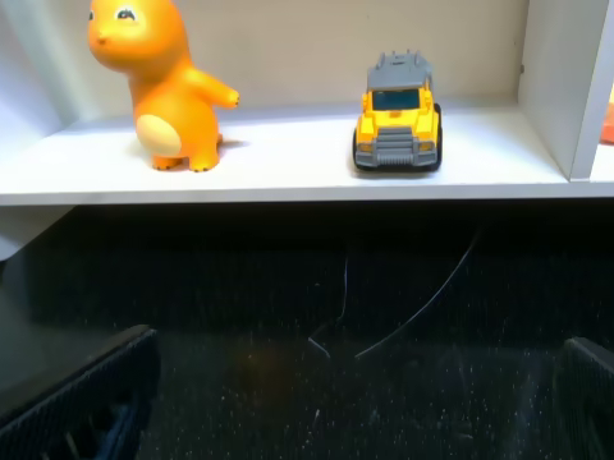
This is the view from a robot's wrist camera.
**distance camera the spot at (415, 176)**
It's roughly 29.9 centimetres from the lens.

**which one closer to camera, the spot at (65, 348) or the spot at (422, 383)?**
Pretty sure it's the spot at (422, 383).

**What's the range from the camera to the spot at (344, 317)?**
The depth is 31.8 centimetres.

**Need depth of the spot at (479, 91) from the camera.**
Maybe 42.7 centimetres.

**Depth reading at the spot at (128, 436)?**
About 8.9 centimetres.

